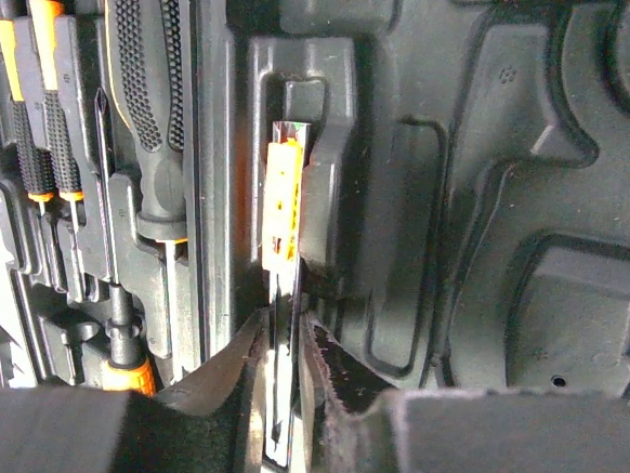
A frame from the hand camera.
Seen from the wrist camera, the black tool case located at (464,219) is offset from the fingertips by 0.046 meters to the right.
I need to move sideways to line up with the orange-and-black screwdriver located at (35,161), and the move is 0.117 meters to the left.
The camera sees the orange-and-black screwdriver located at (35,161) at a depth of 0.195 meters.
